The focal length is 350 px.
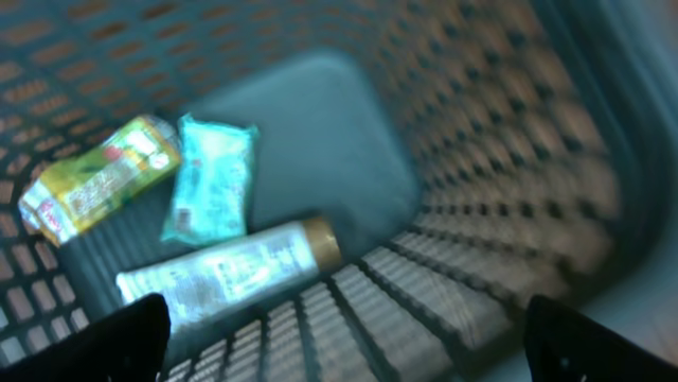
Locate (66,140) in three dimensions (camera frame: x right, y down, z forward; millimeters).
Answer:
(-248, -47, 308)

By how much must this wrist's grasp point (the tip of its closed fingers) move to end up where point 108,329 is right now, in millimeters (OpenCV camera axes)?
(-48, -5, -24)

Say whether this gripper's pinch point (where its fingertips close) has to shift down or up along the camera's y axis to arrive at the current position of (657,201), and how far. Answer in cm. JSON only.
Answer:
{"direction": "up", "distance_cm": 3.0}

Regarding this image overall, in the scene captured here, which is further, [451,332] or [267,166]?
[267,166]

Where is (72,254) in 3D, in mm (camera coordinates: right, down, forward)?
(-263, 61, 334)

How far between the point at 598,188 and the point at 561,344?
0.150 m

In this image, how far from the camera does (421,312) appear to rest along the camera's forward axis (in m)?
0.204

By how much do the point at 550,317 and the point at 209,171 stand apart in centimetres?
32.0

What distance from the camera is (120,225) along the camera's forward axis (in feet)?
1.136

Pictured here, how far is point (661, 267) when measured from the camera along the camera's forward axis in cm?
14.5

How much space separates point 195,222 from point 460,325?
26.4 cm

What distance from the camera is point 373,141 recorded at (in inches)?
15.36

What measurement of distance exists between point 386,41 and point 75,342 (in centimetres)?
31.7

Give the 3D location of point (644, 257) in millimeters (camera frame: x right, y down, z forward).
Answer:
(134, 29, 151)

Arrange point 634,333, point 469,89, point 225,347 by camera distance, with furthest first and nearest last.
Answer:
1. point 225,347
2. point 469,89
3. point 634,333

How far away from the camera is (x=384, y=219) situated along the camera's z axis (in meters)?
0.381

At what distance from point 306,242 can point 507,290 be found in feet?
0.624

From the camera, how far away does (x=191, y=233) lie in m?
0.339

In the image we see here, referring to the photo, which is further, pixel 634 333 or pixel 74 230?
pixel 74 230

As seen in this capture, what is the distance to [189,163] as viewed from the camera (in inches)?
13.24

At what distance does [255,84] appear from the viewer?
1.234 ft

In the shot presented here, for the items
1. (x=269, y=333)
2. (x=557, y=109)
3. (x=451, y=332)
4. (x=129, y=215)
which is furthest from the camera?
(x=129, y=215)

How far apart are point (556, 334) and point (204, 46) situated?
0.312 m

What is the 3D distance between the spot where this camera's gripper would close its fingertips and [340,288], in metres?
0.225

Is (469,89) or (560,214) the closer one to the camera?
(560,214)

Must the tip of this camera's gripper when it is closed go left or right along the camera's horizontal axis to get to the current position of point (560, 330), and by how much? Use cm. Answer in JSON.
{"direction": "right", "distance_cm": 4.8}

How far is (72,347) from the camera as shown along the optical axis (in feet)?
0.209
